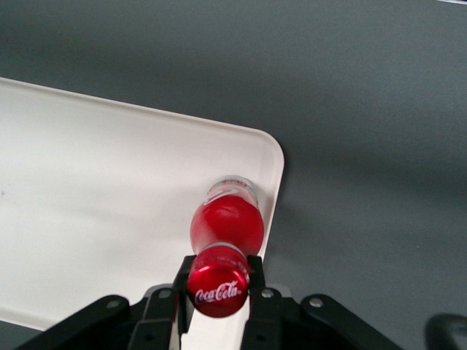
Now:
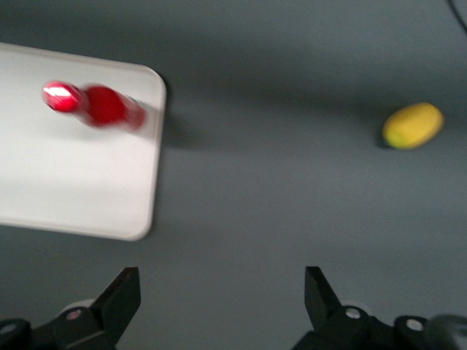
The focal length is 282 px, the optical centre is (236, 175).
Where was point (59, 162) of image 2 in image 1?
[130, 252]
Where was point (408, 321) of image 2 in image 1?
on the gripper
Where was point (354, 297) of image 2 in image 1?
out of view
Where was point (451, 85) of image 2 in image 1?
out of view
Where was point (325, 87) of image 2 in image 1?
out of view
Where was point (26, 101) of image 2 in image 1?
[98, 167]
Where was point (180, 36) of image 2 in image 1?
[312, 90]
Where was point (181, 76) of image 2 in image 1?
[309, 144]
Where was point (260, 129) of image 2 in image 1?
[417, 224]
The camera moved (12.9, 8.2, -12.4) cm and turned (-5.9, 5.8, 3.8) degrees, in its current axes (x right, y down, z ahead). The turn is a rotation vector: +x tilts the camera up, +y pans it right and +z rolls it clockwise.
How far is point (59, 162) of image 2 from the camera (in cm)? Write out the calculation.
Match in image 1: (130, 252)
Lens distortion: small
Corrected for the turn = (130, 252) rotated by (5.9, -5.8, -3.8) degrees = (104, 232)
Shift in y = 232 - 162 = 70 px
Pixels from centre = 232 - 175 = 57 px
Depth = (focal length * move down - pixels from centre * move ahead) / shift = (282 * 8.2 - 57 * (-12.4)) / 70 = (2312.4 - (-706.8)) / 70 = 3019.2 / 70 = 43.1 cm
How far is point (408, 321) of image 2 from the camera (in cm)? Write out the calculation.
Match in image 1: it moves with the camera, so can't triangulate
Depth by eye: about 8.8 cm
